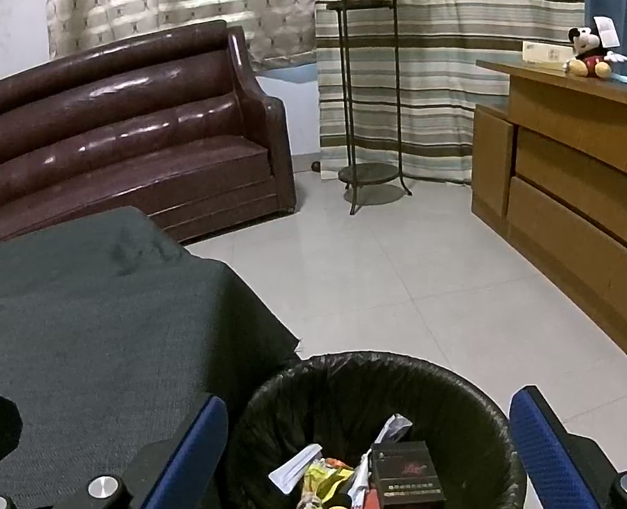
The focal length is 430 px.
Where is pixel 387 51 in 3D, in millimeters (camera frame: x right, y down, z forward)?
(321, -961, 1833)

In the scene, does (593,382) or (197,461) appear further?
(593,382)

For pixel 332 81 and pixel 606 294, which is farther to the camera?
pixel 332 81

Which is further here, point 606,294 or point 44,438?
point 606,294

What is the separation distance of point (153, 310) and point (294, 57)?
7.040ft

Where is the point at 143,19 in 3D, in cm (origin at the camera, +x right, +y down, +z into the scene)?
(-94.7, -127.1, 193.3)

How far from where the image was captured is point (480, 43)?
1.656 metres

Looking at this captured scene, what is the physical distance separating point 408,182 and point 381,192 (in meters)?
0.218

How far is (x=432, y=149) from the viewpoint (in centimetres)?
201.8

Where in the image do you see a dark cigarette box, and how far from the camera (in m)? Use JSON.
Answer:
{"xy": [405, 477], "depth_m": 0.327}

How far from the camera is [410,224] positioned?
5.668 feet

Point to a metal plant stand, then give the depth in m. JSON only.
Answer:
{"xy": [369, 96], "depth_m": 1.990}

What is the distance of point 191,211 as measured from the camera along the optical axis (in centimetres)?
175.4

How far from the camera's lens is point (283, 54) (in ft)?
7.070

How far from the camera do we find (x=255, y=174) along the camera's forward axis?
5.934ft

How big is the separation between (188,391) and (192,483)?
17.3cm

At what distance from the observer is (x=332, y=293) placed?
4.495ft

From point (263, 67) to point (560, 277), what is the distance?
1822 millimetres

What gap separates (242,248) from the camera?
67.51 inches

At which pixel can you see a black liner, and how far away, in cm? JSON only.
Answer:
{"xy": [290, 376], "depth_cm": 37.8}

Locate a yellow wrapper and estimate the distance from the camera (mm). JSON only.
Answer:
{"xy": [319, 490], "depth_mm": 334}

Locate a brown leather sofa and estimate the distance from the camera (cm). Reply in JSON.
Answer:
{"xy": [102, 154], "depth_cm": 188.0}
